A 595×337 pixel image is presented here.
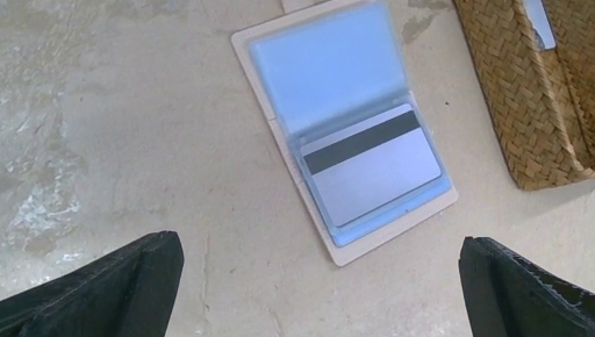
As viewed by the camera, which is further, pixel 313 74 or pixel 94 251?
pixel 313 74

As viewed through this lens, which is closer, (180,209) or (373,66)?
(180,209)

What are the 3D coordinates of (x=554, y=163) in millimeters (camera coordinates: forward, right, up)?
(320, 172, 3)

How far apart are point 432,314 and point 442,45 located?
0.19 m

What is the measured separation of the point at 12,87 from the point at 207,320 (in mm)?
166

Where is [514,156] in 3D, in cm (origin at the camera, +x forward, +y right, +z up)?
(35.1, 15.8, 0.9)

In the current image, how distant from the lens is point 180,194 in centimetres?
29.9

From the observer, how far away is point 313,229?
318mm

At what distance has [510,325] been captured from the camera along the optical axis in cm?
10.4

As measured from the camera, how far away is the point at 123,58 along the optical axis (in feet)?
0.98

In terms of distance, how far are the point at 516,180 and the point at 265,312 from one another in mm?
206

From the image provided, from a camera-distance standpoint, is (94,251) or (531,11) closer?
(94,251)

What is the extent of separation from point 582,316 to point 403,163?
251 millimetres

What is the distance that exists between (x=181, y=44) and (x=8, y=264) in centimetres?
15.2

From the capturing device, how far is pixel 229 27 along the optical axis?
31.8 cm

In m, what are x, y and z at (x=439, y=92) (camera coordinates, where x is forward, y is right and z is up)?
(0.356, 0.104, 0.055)

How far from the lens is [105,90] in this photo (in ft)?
0.97

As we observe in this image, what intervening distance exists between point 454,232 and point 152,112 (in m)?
0.21

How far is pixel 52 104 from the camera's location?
0.29 meters

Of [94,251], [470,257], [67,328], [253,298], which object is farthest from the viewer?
[253,298]

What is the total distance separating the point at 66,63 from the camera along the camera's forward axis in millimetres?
290

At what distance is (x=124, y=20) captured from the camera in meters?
0.30

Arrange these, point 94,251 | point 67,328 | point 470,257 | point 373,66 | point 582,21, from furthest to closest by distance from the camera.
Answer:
point 582,21
point 373,66
point 94,251
point 470,257
point 67,328
